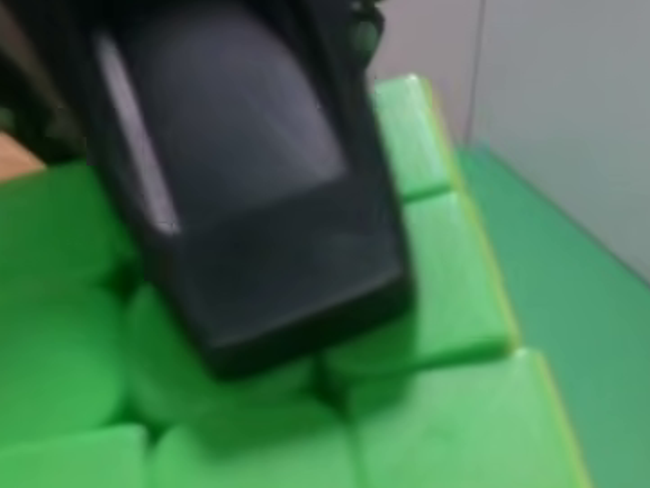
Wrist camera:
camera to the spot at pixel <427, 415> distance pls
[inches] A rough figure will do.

5 inches.

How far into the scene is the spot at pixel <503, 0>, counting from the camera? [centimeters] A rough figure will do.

78 centimeters.

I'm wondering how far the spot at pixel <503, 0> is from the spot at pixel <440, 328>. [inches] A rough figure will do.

27 inches.

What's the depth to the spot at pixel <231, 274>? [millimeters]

129 millimeters.

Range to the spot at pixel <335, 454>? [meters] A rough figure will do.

0.13 meters.

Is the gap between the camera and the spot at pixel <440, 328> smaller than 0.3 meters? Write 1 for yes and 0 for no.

1

